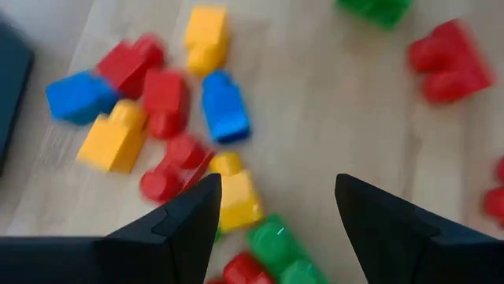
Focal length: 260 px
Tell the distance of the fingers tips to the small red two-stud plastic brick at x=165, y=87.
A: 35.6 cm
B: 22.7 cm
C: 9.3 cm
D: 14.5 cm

D

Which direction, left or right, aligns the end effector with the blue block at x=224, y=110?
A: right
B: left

B

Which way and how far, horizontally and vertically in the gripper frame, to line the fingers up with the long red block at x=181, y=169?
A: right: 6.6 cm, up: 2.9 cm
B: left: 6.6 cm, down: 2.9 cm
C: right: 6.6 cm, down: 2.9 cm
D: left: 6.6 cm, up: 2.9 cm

B

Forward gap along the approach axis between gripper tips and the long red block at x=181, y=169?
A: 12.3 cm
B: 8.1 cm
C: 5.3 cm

B

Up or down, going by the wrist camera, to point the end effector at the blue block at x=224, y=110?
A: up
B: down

A

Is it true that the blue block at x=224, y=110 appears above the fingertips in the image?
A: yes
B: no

A

